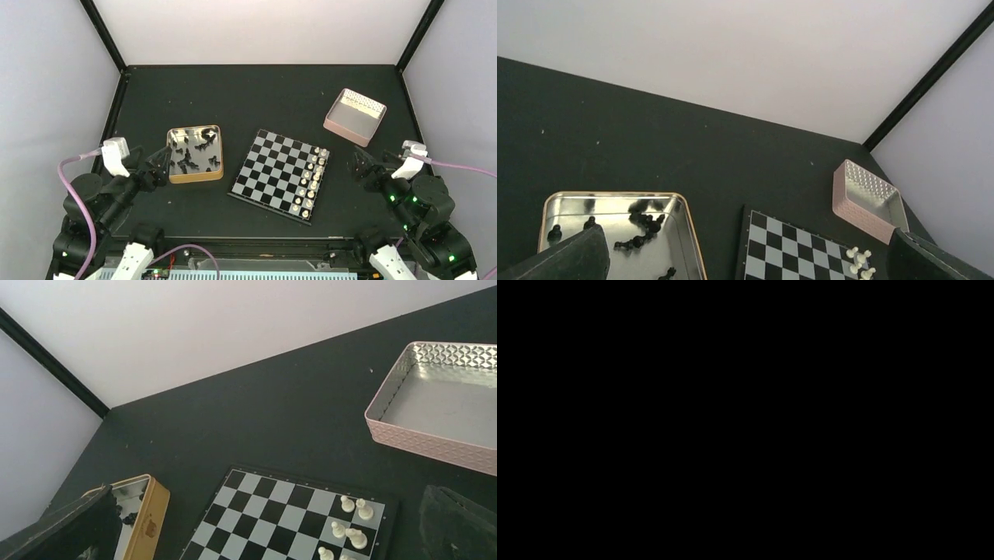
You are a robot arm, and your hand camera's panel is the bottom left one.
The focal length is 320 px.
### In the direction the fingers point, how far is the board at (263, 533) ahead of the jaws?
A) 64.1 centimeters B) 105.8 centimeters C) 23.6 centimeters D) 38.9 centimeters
C)

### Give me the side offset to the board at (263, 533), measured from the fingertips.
0.2 centimeters left

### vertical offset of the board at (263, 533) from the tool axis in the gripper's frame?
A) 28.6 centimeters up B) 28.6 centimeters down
B)

